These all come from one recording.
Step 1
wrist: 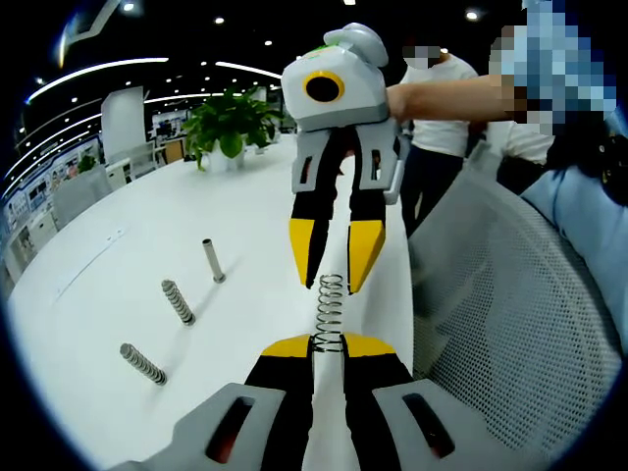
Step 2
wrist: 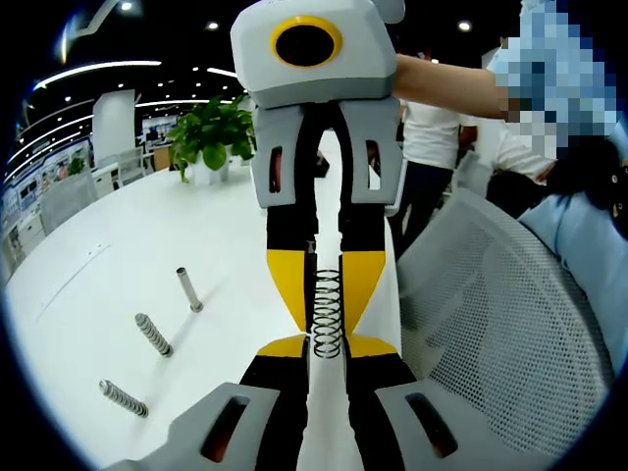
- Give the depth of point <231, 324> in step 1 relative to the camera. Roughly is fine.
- 190 millimeters.
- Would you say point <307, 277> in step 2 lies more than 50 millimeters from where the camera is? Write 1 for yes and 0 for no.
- 1
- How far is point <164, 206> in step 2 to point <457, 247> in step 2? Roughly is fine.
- 668 millimeters.
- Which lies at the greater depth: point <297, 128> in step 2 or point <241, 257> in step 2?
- Point <241, 257> in step 2.
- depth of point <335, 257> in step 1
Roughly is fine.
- 293 millimeters.
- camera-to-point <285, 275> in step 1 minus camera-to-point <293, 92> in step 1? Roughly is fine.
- 137 millimeters.
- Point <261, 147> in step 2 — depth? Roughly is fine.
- 105 millimeters.
